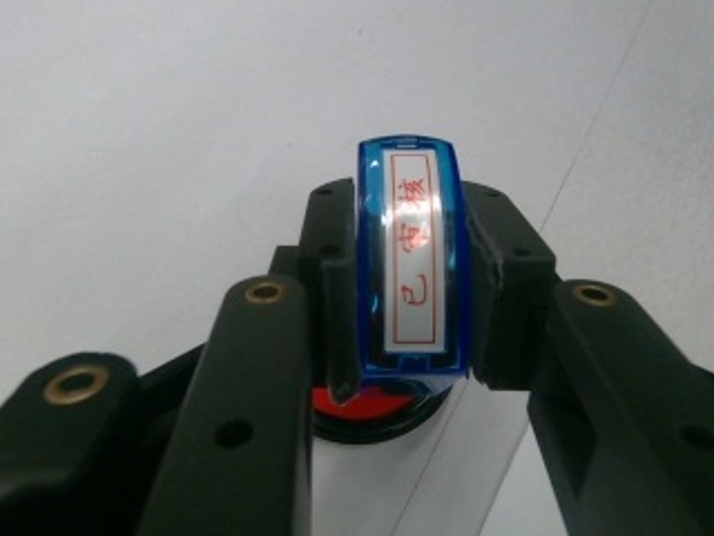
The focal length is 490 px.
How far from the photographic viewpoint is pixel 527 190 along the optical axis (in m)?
0.203

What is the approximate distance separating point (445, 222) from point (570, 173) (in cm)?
13.7

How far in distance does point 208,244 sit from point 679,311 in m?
0.182

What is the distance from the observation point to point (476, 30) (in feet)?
0.805

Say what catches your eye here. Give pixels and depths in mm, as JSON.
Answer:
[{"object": "stamp", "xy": [411, 262], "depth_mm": 99}]

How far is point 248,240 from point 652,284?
0.159 meters

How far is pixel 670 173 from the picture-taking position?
0.215 meters

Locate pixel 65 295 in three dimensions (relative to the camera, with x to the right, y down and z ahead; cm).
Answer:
(-9.8, 0.9, 16.5)

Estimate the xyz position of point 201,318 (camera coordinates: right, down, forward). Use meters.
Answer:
(-0.053, 0.017, 0.166)

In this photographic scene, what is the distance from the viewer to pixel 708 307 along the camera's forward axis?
0.186 m

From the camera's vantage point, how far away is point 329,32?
0.235 metres

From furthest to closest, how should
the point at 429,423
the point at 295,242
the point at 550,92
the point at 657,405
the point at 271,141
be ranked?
the point at 550,92 > the point at 271,141 > the point at 295,242 > the point at 429,423 > the point at 657,405

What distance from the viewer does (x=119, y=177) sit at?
188 millimetres

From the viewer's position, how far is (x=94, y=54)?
0.705 ft

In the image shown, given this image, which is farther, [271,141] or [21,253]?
[271,141]

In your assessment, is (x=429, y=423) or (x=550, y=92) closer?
(x=429, y=423)

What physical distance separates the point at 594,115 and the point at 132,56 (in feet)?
0.702

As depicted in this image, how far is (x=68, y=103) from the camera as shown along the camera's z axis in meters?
0.201
